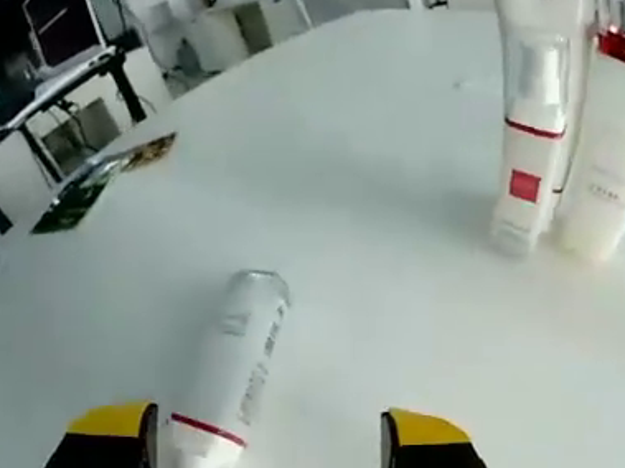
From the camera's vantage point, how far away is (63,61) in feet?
1.923

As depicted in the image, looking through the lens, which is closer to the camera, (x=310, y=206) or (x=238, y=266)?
(x=238, y=266)

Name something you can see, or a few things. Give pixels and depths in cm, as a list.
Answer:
- round white table (409, 167): 25.7 cm
- small white pump bottle (533, 144): 12.7 cm

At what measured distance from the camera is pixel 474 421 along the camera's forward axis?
12.2cm

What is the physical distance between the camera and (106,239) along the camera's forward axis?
26.9cm

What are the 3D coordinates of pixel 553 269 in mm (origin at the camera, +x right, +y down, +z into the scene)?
(140, 18, 166)

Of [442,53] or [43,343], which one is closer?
[43,343]

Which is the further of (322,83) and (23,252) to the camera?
(322,83)

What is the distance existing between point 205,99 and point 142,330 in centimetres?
40.6

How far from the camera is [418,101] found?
1.118 feet

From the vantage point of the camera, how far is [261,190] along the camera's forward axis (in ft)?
0.892

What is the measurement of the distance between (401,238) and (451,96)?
0.224 m

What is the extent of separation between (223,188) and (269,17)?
2827 millimetres

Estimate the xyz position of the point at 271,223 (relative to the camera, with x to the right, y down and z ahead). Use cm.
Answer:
(-2.8, -0.7, 23.9)

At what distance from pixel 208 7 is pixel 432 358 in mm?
4064

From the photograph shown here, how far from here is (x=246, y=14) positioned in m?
3.033

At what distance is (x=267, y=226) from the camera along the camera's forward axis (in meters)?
0.237

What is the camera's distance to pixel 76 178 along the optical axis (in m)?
0.397
